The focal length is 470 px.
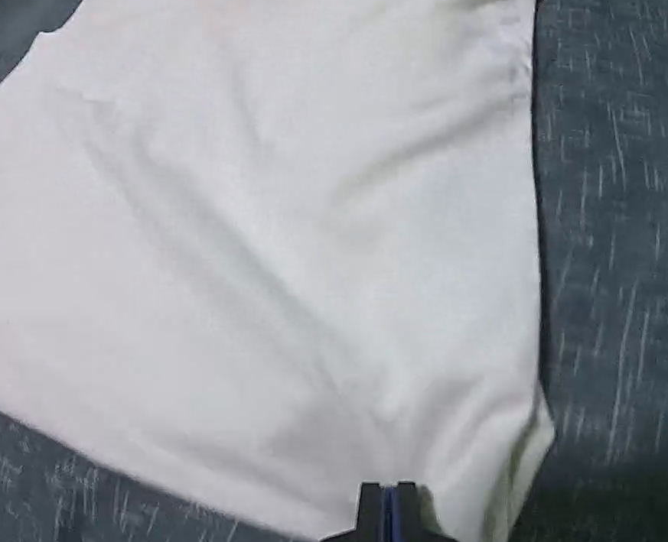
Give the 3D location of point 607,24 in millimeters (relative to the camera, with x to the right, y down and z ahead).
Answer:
(138, -143, 198)

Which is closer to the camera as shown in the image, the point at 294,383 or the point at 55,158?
the point at 294,383

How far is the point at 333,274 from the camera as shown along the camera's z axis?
0.146m

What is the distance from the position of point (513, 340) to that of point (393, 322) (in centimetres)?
3.4

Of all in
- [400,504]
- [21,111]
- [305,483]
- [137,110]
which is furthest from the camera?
[21,111]

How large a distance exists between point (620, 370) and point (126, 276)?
189mm

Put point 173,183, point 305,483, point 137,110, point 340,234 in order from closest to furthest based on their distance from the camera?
point 305,483 < point 340,234 < point 173,183 < point 137,110

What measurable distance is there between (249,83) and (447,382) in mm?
184

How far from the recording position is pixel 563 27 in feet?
0.664

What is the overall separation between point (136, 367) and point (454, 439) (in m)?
0.117

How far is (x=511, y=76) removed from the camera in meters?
0.179

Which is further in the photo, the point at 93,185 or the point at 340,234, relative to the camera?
the point at 93,185

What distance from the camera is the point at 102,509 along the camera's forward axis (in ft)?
0.471

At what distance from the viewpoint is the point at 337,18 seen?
9.18 inches

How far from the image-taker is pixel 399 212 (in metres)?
0.152

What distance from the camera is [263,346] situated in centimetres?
14.2

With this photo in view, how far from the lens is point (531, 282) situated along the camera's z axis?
0.136 meters

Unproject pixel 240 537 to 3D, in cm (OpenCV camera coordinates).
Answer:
(-3.0, 7.7, 12.3)

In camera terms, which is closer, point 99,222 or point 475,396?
point 475,396

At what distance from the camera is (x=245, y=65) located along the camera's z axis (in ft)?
0.785

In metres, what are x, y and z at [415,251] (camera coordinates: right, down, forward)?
(0.024, -0.006, 0.143)

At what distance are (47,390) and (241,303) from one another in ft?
0.354

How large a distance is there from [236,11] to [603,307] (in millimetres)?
282
